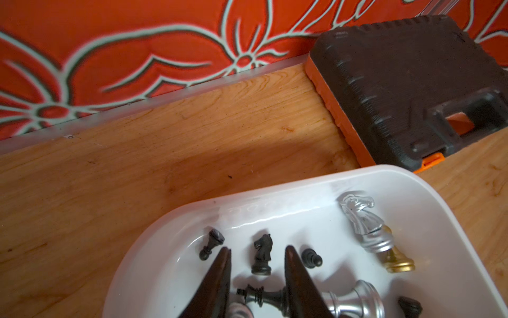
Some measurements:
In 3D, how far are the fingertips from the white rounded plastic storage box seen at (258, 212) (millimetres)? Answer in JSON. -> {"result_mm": 69}
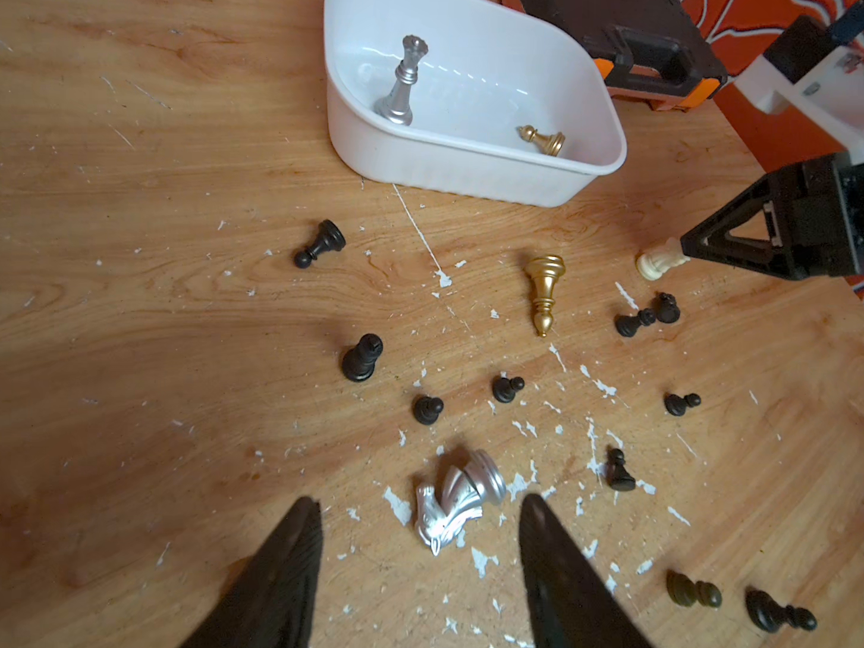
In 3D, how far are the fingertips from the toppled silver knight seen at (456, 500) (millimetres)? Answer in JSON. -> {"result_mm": 133}
